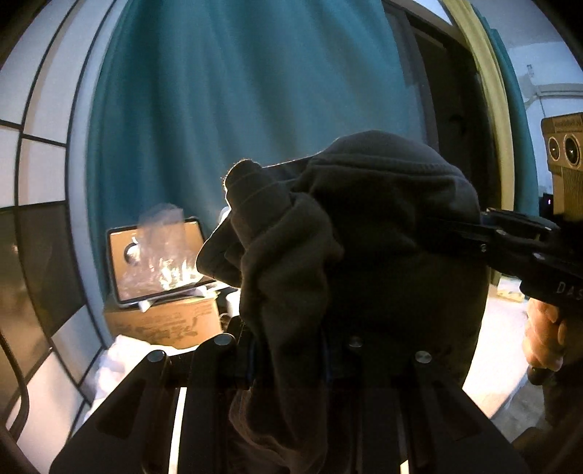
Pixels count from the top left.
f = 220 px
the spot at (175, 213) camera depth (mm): 464
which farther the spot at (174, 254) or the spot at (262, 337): spot at (174, 254)
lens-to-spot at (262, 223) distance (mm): 100
